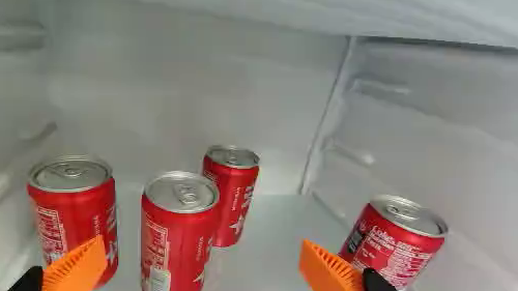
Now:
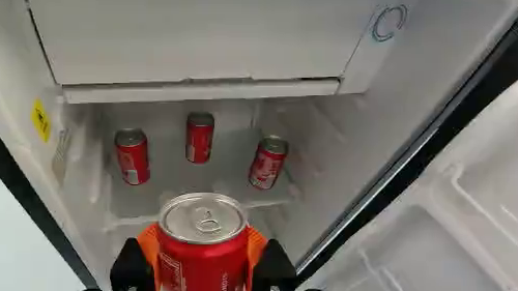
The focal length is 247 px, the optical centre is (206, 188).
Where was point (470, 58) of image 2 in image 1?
out of view
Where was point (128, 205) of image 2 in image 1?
out of view
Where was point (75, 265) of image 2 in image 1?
out of view
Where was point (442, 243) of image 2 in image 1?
out of view
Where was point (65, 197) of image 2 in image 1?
out of view
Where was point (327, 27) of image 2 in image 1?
out of view
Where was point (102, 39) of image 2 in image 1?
out of view
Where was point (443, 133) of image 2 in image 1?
out of view
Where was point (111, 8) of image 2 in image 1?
out of view
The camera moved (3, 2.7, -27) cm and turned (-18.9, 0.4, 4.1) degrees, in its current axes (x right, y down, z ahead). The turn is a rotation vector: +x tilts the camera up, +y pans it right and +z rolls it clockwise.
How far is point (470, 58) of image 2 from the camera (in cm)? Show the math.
Match in image 1: out of view, so can't triangulate
Estimated depth ≈ 22.6 cm
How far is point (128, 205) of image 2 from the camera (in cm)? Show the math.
Match in image 1: out of view, so can't triangulate
Estimated depth ≈ 47.2 cm
